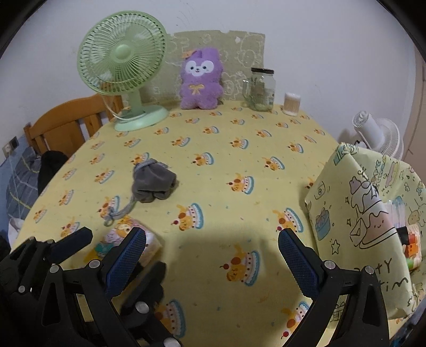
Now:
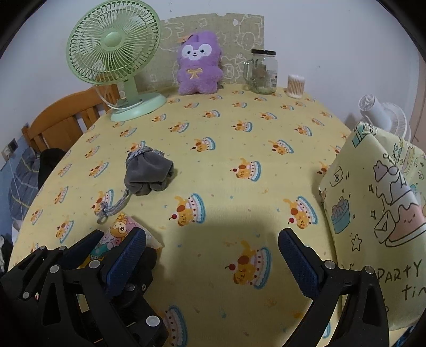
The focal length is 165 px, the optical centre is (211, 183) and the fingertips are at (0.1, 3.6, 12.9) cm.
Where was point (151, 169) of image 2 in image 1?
[156, 180]
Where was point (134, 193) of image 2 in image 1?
[139, 200]
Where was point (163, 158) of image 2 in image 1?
[167, 170]
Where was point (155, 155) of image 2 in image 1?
[160, 167]
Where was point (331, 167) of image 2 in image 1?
[315, 182]
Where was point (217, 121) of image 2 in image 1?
[215, 137]
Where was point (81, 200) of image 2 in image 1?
[87, 204]
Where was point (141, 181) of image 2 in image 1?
[147, 189]
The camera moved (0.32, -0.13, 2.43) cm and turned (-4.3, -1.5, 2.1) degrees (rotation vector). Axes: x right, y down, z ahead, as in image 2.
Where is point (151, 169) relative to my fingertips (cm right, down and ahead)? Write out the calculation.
In image 1: (156, 180)
Lens distortion: small
With the camera's turn undone = (156, 180) rotated by (4.3, 1.5, -2.1) degrees = (160, 170)
Shift in x = 160 - 151 = 9 px, too small to triangulate
Estimated depth ~ 16.7 cm
Right of the camera ~ -6.5 cm
Down from the camera ~ -1.4 cm
Offset = (right, down, depth) - fingertips = (-6.5, -1.4, 16.7) - (0.1, 3.6, 12.9) = (-6.6, -5.0, 3.8) cm
If I closed now, would that point be between the fingertips? no
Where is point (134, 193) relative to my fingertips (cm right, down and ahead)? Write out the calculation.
In image 1: (139, 200)
Lens distortion: too large to triangulate
Estimated depth ~ 17.2 cm
Right of the camera ~ -8.8 cm
Down from the camera ~ 1.2 cm
Offset = (right, down, depth) - fingertips = (-8.8, 1.2, 17.2) - (0.1, 3.6, 12.9) = (-8.9, -2.4, 4.3) cm
If I closed now, would that point be between the fingertips? no
